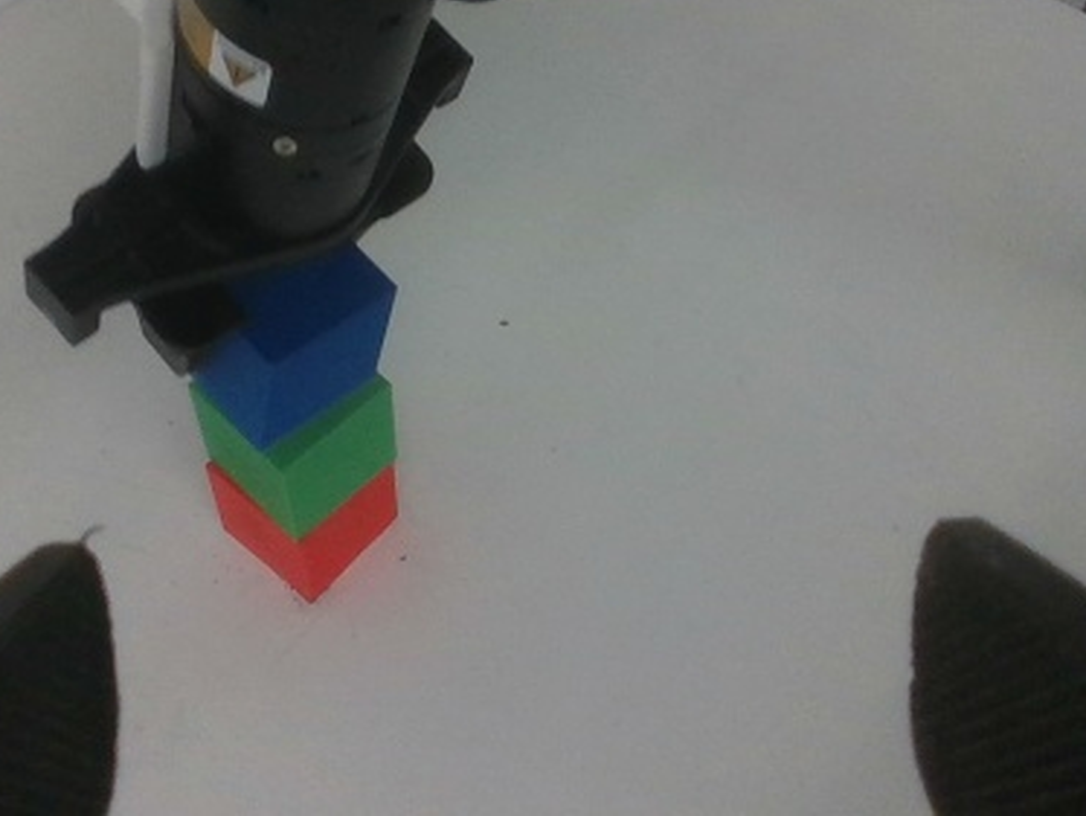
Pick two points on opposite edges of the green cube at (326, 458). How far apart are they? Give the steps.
Actual size ≈ 6.3 cm
Endpoints: (215, 462), (392, 457)
Size in the image = √((392 - 215)² + (462 - 457)²) = 177 px
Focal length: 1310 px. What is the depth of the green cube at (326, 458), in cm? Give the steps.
Depth = focal length · actual size / size in the image = 1310 · 6.3 / 177 = 46.6 cm
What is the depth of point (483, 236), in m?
0.614
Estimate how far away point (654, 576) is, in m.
0.513
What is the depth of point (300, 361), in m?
0.403
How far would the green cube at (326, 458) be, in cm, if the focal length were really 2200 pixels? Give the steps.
Depth = focal length · actual size / size in the image = 2200 · 6.3 / 177 = 78.3 cm
